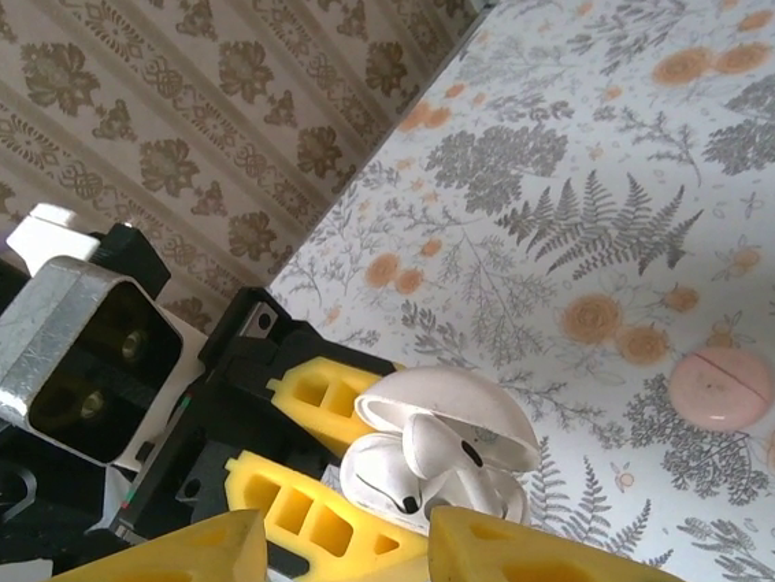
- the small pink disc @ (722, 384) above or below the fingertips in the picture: Above.
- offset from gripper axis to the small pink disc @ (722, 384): Right by 21.4 cm; down by 8.2 cm.
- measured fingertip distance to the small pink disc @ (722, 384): 29.3 cm.
